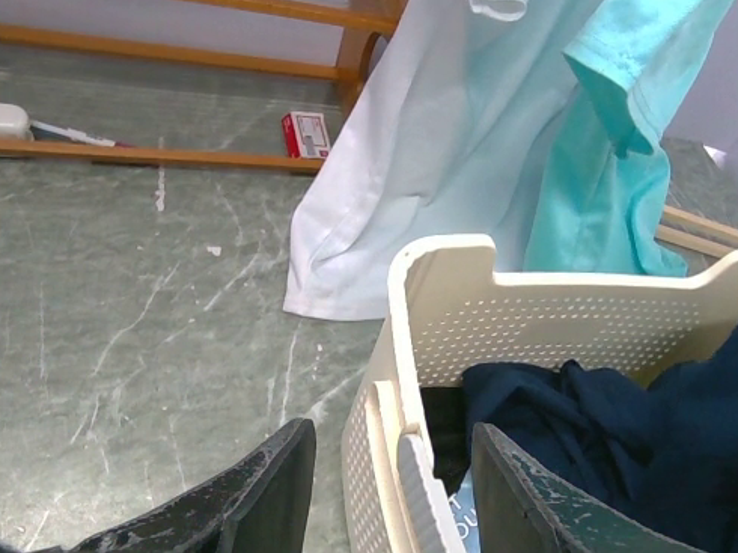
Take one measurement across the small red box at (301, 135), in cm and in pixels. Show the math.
True span ~ 4.5 cm
Opposite edges: (285, 135), (327, 135)
Span in the image = 327 - 285 = 42 px
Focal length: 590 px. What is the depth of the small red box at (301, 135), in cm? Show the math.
Depth = focal length * true span / span in the image = 590 * 4.5 / 42 = 63.2 cm
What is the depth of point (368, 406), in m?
0.346
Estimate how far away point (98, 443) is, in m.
0.411
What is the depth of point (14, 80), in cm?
57.1
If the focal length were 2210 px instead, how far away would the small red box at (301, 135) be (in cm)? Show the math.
Depth = focal length * true span / span in the image = 2210 * 4.5 / 42 = 236.8 cm
